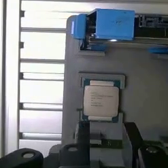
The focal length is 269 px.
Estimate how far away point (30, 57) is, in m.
0.347
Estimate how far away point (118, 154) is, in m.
0.341
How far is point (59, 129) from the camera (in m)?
0.350
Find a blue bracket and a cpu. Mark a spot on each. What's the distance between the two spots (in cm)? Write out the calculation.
Blue bracket: pixel (111, 24), depth ≈ 18.2 cm
Cpu: pixel (103, 99), depth ≈ 32.6 cm
Offset across the image ≈ 7.4 cm
Depth offset = 32.6 - 18.2 = 14.4 cm
Distance = √(offset across the image² + depth offset²) = √(7.4² + 14.4²) = 16.2 cm
